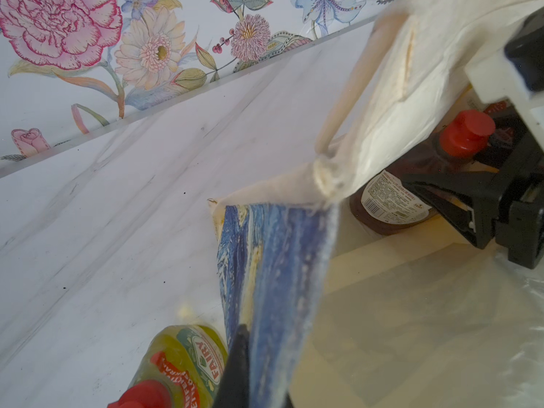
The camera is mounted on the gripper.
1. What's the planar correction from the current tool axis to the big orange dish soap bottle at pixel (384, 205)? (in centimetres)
right: 15.6 cm, down: 4.8 cm
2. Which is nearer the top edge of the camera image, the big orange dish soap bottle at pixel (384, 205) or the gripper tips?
the big orange dish soap bottle at pixel (384, 205)
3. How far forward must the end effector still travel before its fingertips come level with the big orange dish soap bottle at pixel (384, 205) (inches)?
around 7.7 in
